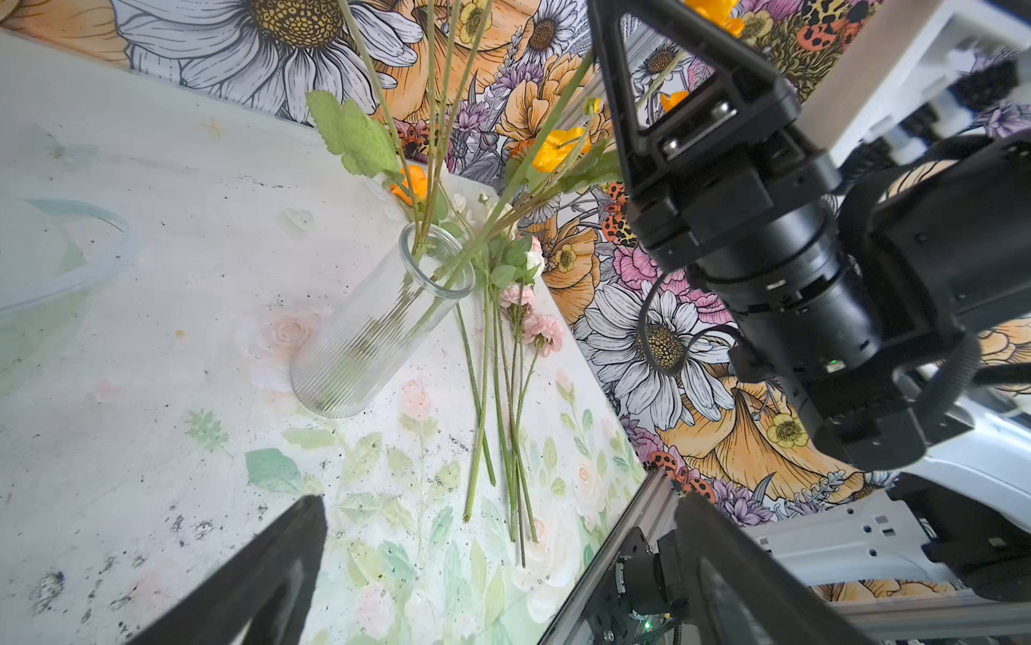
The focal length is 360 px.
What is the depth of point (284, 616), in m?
0.08
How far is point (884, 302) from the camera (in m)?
0.18
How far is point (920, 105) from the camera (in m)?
0.14
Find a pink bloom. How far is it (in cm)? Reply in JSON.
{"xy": [542, 328], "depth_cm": 63.3}
